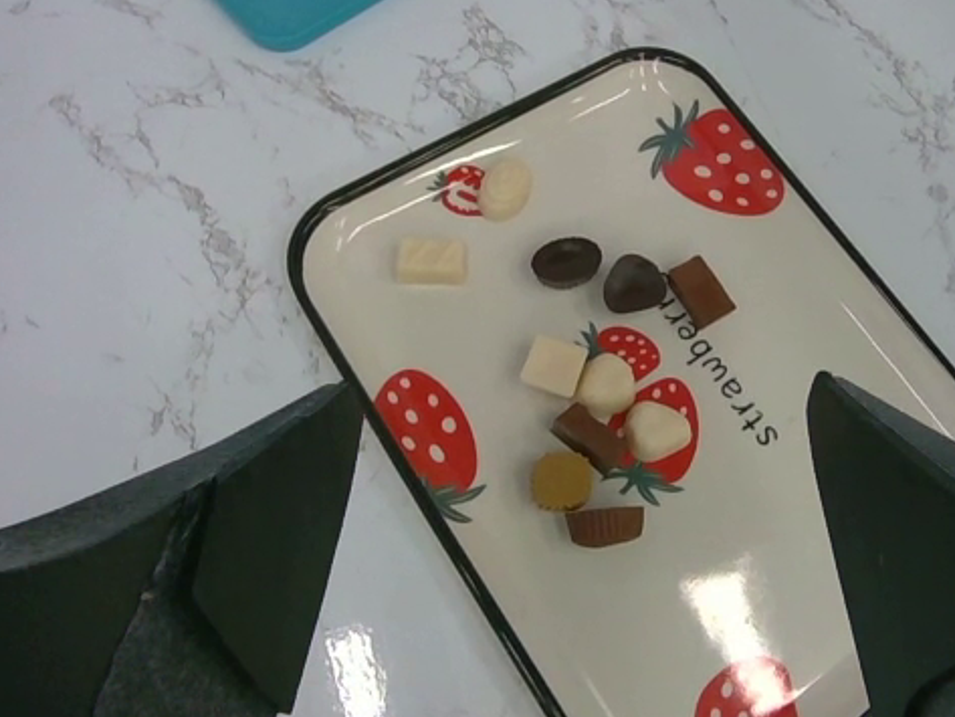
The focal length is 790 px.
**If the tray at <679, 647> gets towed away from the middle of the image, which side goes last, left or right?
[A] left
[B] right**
[A] left

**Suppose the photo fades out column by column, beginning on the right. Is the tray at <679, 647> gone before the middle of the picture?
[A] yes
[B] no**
[A] yes

